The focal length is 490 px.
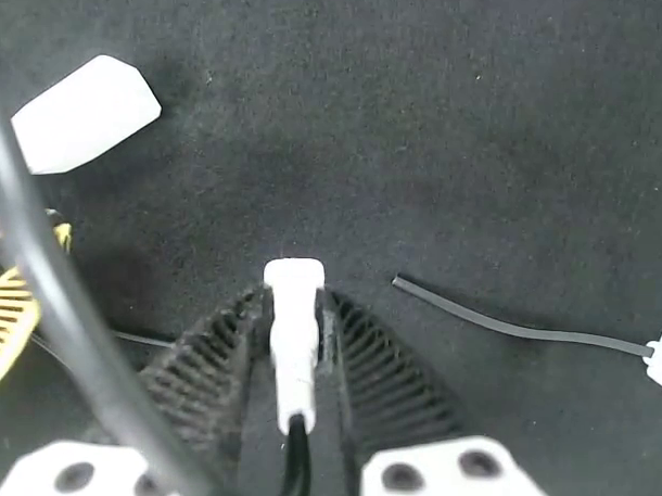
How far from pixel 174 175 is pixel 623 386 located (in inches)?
8.98

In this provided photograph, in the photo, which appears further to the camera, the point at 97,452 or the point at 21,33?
the point at 21,33

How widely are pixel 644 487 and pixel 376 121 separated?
23.1 centimetres

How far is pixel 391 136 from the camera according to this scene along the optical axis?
20.3 cm

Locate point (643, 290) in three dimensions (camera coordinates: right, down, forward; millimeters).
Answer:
(142, 19, 229)

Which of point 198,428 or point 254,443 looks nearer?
point 198,428

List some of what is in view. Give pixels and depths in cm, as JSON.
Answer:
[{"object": "plug", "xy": [294, 346], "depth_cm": 12.1}]

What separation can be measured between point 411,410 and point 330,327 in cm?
3.3

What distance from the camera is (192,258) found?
0.207 m

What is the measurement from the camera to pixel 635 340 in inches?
9.24

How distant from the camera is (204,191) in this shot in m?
0.201

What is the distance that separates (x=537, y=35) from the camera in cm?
19.8

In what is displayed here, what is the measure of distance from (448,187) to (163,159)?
0.389 feet

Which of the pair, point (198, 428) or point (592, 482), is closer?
point (198, 428)

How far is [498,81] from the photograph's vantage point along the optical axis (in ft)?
0.660

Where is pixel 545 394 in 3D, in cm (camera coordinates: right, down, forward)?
(10.1, 6.9, 23.7)

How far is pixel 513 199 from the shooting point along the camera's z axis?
0.213 m

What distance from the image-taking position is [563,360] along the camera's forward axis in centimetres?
23.4
